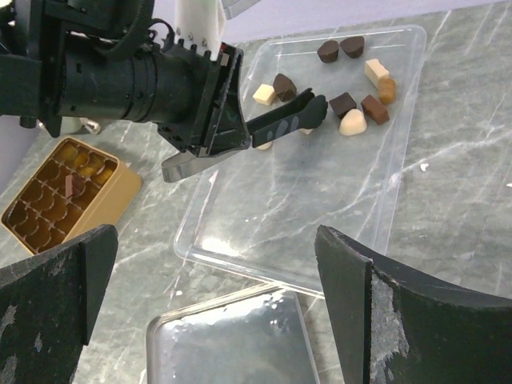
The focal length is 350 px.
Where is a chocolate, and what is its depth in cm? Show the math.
Pixel: (374, 108)
Edges: (364, 99), (386, 121)
Span in the image = √((386 - 364)² + (121 - 99)²) = 31 px
Actual span ≈ 3.8 cm
Distance from the camera = focal length × actual span / span in the image = 350 × 3.8 / 31 = 42.9 cm
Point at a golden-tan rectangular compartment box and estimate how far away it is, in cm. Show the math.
Pixel: (46, 218)
Edges: (32, 252), (109, 154)
Span in the image = √((109 - 32)² + (252 - 154)²) = 125 px
Actual span ≈ 18.1 cm
Distance from the camera = focal length × actual span / span in the image = 350 × 18.1 / 125 = 50.7 cm
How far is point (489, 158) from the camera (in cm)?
35.1
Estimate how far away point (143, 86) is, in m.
0.257
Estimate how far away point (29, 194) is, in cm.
57.9
